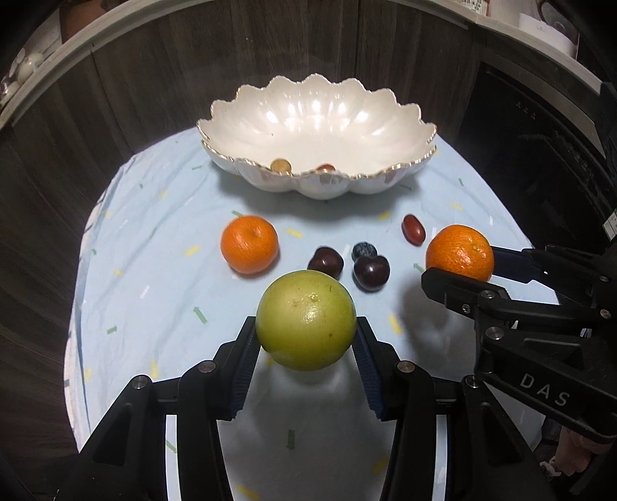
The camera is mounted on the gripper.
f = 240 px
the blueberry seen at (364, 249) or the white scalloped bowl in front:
blueberry
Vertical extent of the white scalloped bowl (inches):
2.6
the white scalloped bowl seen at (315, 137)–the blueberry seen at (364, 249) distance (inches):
8.0
